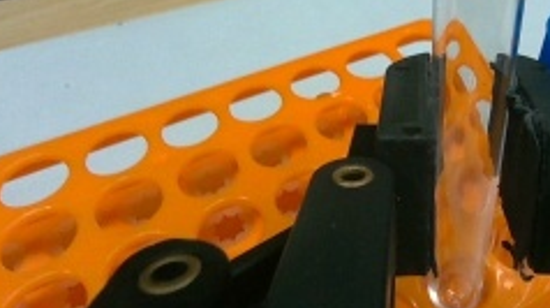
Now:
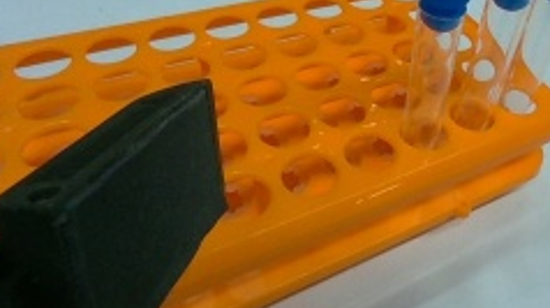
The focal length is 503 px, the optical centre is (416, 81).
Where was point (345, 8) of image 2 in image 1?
[343, 78]
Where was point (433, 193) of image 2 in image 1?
out of view
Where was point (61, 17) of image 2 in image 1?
[19, 101]
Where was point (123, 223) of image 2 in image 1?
on the gripper
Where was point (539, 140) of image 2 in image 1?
out of view
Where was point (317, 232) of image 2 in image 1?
out of view
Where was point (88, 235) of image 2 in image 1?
on the gripper
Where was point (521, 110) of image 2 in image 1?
out of view
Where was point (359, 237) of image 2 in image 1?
out of view
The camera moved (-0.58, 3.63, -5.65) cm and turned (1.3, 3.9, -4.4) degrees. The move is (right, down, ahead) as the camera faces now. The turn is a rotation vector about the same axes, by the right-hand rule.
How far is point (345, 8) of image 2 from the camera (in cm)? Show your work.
In image 1: (343, 78)
Lens distortion: small
Without the rotation = (343, 78) rotated by (-1.3, -3.9, 4.4) degrees = (308, 82)
Disparity in y = 82 - 8 = 74 px
Pixels from centre = 82 - 81 = 1 px
Depth = (focal length * move down - pixels from centre * move ahead) / disparity = (503 * 3.63 - 1 * (-5.65)) / 74 = (1825.89 - (-5.65)) / 74 = 1831.54 / 74 = 24.8 cm
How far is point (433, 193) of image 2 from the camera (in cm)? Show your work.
In image 1: out of view, so can't triangulate
Estimated depth ~ 18.4 cm
